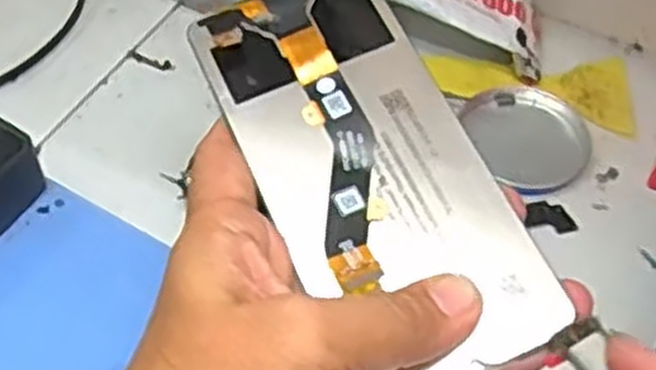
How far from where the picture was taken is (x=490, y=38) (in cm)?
45.5

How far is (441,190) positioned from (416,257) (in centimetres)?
2.6

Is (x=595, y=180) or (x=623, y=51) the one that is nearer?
(x=595, y=180)

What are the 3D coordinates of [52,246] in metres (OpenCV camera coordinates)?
(-0.120, 0.027, 0.383)

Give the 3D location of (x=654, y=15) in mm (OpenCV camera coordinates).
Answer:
(175, -91, 486)

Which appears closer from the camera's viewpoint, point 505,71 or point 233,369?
point 233,369

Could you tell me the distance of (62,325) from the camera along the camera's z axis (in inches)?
14.34

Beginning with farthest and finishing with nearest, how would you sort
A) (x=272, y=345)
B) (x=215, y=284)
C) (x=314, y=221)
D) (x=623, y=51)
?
(x=623, y=51) → (x=314, y=221) → (x=215, y=284) → (x=272, y=345)

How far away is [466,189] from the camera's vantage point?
0.955ft

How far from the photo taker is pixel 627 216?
42.6cm

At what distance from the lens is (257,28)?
32.3cm

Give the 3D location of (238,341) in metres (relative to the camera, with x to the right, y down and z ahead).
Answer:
(-0.022, 0.039, 0.223)

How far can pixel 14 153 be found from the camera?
373mm

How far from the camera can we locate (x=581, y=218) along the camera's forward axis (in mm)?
423

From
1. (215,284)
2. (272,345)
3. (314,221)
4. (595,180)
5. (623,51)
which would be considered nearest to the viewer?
(272,345)

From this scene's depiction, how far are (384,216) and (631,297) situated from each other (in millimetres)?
164

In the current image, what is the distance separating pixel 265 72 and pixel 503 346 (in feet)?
0.41

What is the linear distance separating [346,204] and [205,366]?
8.4 cm

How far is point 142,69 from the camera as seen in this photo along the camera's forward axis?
0.46 metres

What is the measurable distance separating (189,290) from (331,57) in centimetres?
11.1

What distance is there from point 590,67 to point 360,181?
245mm

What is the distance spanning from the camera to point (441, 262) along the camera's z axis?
27.9 cm

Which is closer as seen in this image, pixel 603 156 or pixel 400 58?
pixel 400 58
